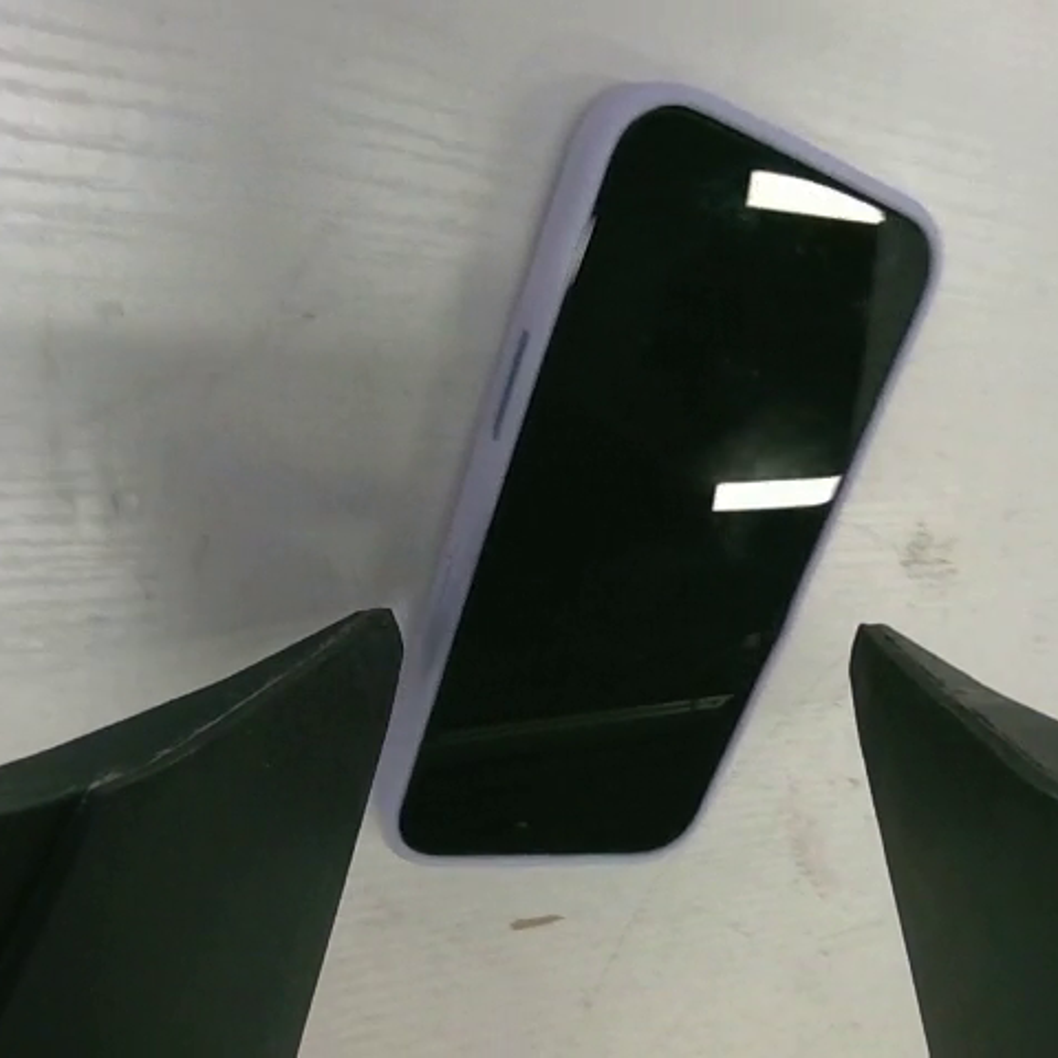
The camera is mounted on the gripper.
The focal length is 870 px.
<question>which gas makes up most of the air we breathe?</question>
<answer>nitrogen makes up most of the air we breathe.</answer>
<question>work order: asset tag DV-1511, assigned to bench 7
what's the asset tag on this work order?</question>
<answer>the asset tag is DV-1511.</answer>
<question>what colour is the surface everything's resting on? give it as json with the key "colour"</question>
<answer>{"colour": "white"}</answer>
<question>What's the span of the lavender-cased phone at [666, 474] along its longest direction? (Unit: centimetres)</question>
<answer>I'd say 15.3 centimetres.</answer>
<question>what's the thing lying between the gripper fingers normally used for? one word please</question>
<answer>communication</answer>
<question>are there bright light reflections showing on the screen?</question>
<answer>yes, there are bright reflections of lights on the screen.</answer>
